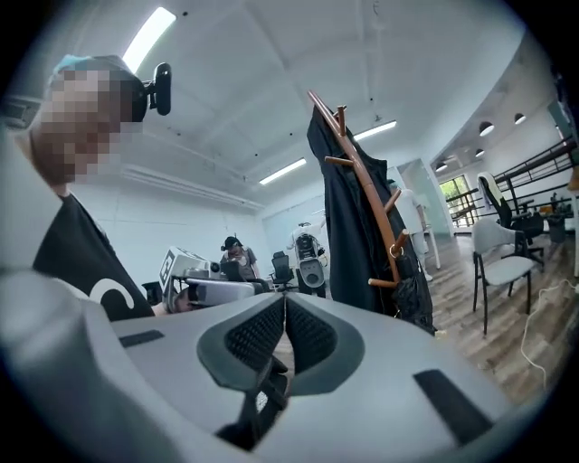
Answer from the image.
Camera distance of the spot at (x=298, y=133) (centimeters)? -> 297.1
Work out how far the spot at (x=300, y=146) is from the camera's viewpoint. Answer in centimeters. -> 336.9
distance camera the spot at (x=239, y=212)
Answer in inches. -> 159.2
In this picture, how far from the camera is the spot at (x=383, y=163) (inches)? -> 16.2
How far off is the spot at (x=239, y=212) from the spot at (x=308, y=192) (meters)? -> 2.181
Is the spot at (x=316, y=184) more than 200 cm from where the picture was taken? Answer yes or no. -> yes
